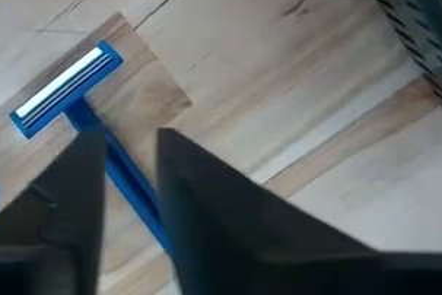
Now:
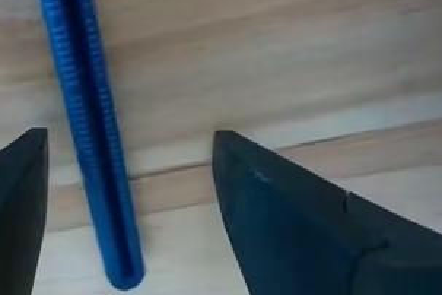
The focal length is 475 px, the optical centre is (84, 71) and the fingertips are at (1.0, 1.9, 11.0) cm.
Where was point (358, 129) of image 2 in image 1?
[300, 155]
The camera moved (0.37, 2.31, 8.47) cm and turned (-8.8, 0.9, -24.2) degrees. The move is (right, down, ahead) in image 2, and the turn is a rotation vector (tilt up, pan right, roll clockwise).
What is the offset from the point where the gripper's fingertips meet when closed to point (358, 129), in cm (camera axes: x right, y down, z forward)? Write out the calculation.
In image 1: (300, 155)
Lens distortion: small
Without the rotation = (300, 155) rotated by (8.8, -0.9, 24.2) degrees = (249, 159)
Shift in x = 249 - 358 = -109 px
Pixels from centre = 249 - 84 = 165 px
Depth = (focal length · move right - pixels from centre · move ahead) / shift = (475 · 0.37 - 165 · 8.47) / (-109) = (175.75 - 1397.55) / (-109) = -1221.8 / (-109) = 11.2 cm
Right of the camera = (x - centre x) · depth / focal length = (358 - 84) · 11.2 / 475 = 6.5 cm
Down from the camera = (y - centre y) · depth / focal length = (129 - 71) · 11.2 / 475 = 1.4 cm
Offset = (right, down, depth) - fingertips = (6.5, 1.4, 11.2) - (1.0, 1.9, 11.0) = (5.5, -0.5, 0.2) cm
Between the fingers? no
